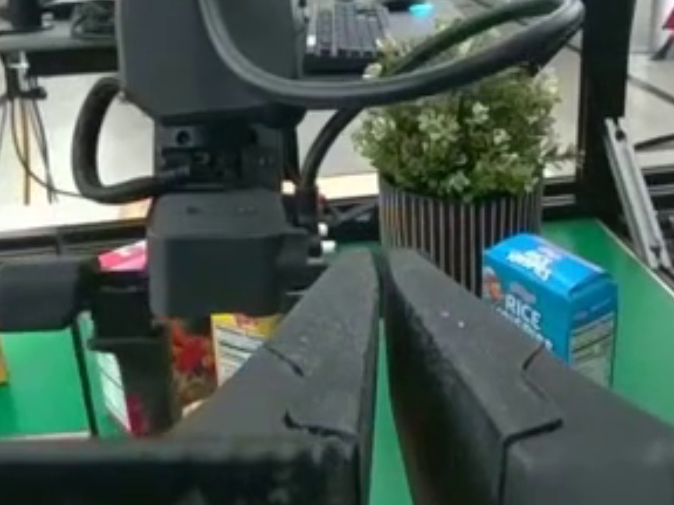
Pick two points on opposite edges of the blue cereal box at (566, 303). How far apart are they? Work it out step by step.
True size ~ 8.6 cm
Endpoints: (494, 247), (614, 340)
Size in pixels = sqrt((614 - 494)**2 + (340 - 247)**2) = 152 px
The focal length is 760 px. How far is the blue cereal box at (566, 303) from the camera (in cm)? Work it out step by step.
Distance = focal length * true size / size in pixels = 760 * 8.6 / 152 = 43.0 cm
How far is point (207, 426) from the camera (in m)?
0.060
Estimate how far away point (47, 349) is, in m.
0.617
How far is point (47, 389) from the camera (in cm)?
56.8
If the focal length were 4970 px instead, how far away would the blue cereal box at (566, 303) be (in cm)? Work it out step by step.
Distance = focal length * true size / size in pixels = 4970 * 8.6 / 152 = 281.2 cm
